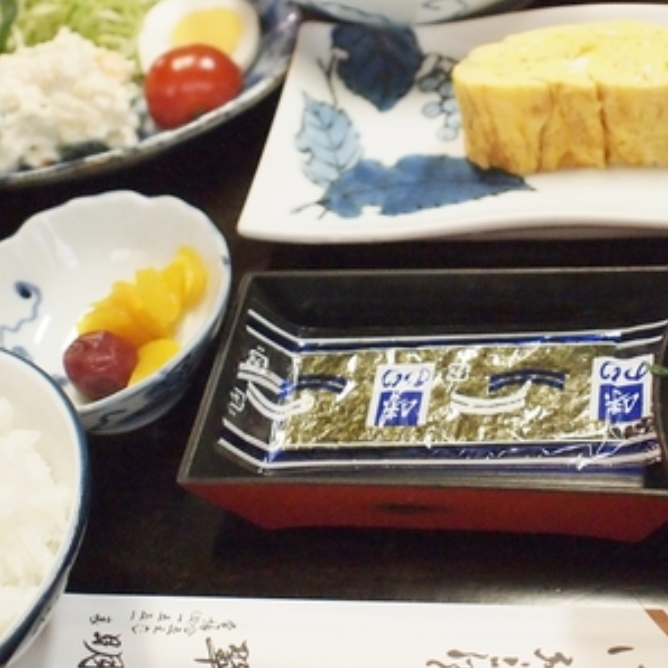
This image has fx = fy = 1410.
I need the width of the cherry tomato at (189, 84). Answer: 2.6 cm.
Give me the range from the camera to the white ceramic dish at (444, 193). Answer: 35.1 cm.
